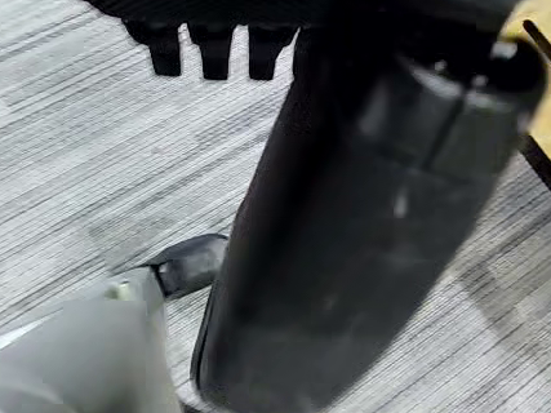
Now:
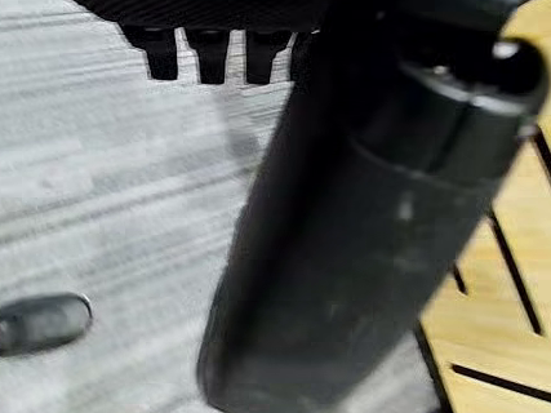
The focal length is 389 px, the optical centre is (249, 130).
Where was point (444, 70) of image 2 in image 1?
on the gripper
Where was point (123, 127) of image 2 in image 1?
[209, 82]
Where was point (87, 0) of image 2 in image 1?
on the gripper
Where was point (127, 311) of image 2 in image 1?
hidden
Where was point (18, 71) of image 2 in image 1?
[105, 57]
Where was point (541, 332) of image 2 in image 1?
out of view
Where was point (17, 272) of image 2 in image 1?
[157, 231]
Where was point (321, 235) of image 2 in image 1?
on the gripper
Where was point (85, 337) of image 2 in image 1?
hidden
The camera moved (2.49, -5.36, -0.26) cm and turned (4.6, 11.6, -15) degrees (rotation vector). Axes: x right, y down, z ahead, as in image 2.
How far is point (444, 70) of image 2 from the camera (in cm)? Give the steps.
In image 1: it moves with the camera, so can't triangulate
Depth ≈ 4.8 cm
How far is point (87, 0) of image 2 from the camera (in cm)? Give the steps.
In image 1: it moves with the camera, so can't triangulate
Depth ≈ 7.3 cm
